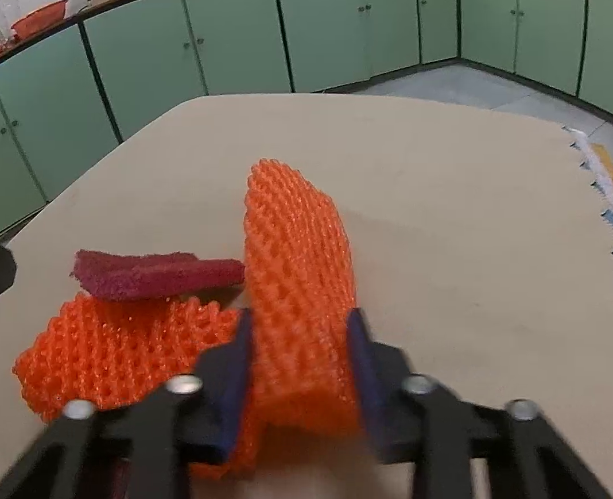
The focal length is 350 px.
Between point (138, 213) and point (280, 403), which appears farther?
point (138, 213)

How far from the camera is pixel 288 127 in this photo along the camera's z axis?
1.130 ft

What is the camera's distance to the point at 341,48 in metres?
1.607

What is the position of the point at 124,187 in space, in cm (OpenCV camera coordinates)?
(-17.8, -5.9, 30.8)

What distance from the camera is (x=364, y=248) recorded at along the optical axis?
20.7cm

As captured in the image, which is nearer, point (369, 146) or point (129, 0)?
point (369, 146)

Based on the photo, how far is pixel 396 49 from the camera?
5.824ft

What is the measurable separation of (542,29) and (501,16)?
296 millimetres

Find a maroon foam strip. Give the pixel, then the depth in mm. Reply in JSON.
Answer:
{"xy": [163, 274], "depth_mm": 138}

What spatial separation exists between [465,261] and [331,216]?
8.5 cm

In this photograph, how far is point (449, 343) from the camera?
6.04 inches

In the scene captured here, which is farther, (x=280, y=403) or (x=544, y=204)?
(x=544, y=204)

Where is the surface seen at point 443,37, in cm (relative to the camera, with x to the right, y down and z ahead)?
(91.2, -138.2, 188.3)

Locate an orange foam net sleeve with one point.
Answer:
(301,271)

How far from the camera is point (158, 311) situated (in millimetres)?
140

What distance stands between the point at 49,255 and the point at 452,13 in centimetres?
250.7

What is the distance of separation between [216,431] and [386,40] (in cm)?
209.4

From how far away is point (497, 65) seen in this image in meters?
1.817

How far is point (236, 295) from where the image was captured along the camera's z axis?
191mm
